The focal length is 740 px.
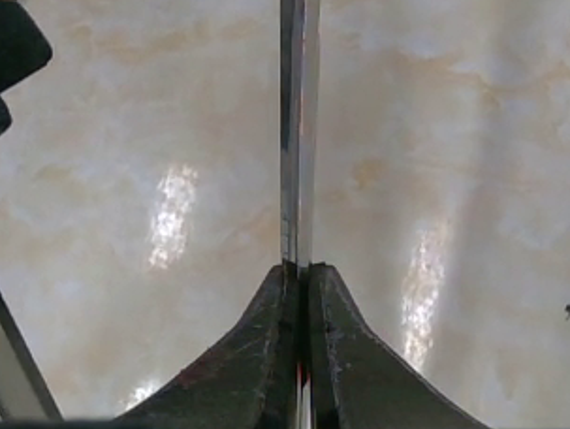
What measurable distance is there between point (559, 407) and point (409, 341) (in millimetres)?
64

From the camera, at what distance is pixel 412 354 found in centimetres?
30.5

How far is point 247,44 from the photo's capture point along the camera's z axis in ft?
1.094

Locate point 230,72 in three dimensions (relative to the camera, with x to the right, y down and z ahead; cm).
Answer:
(-2.5, -6.5, 33.6)

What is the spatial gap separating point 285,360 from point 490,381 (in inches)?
8.64

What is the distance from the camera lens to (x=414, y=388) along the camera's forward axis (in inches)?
3.43

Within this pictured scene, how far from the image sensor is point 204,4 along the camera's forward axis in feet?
1.120

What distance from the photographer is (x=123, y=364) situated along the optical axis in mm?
347

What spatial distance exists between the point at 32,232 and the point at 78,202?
29mm

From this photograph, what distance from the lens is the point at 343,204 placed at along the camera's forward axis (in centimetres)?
31.7

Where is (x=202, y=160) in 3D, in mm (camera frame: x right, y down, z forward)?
(-37, -25, 339)

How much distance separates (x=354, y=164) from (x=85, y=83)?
140 mm

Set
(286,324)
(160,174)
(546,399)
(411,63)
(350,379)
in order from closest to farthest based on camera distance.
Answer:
(350,379)
(286,324)
(546,399)
(411,63)
(160,174)

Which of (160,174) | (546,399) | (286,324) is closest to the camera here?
(286,324)

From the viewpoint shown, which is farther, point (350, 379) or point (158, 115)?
point (158, 115)

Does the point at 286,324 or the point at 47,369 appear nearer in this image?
the point at 286,324

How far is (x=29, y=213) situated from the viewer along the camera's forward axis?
1.204ft

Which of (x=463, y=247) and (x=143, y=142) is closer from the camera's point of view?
(x=463, y=247)

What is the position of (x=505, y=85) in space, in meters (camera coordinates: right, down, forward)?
(0.090, -0.053, 0.296)

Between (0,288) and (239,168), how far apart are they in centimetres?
13.7

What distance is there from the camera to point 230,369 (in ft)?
0.305

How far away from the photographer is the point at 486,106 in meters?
0.299
